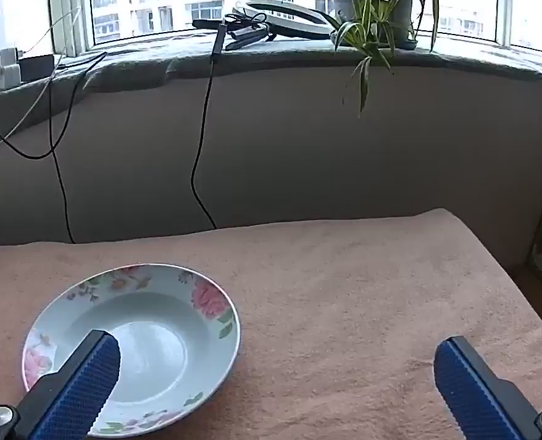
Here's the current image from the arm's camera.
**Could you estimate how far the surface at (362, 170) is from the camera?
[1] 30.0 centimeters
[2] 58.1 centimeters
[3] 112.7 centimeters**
2

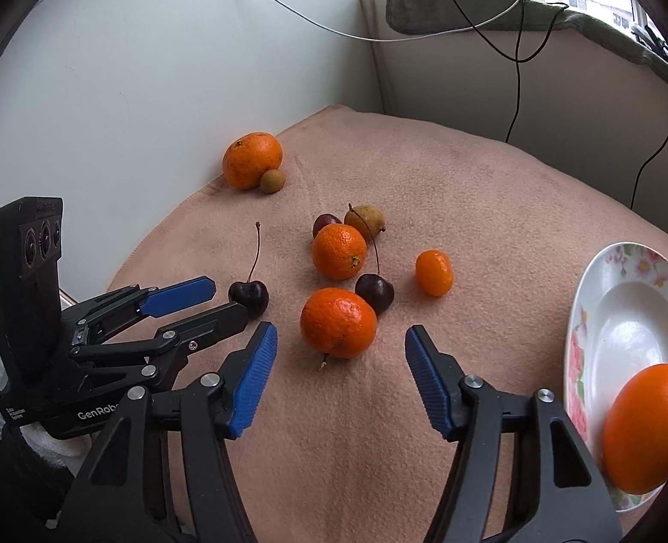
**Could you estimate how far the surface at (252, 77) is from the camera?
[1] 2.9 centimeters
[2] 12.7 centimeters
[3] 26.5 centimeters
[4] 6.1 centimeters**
3

